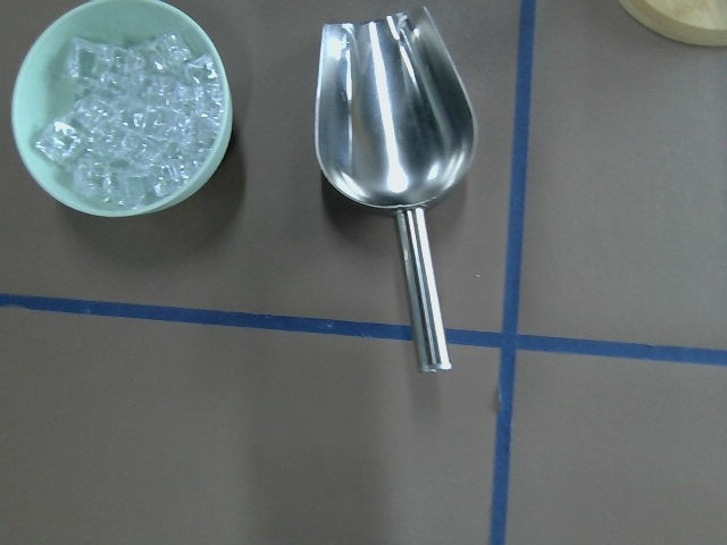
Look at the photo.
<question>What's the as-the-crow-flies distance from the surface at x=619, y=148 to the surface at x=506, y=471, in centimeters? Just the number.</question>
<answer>22.4</answer>
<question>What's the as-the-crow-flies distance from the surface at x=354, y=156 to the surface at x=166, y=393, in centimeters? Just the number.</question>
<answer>20.4</answer>
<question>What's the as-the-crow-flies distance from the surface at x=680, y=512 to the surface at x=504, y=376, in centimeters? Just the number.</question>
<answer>13.7</answer>
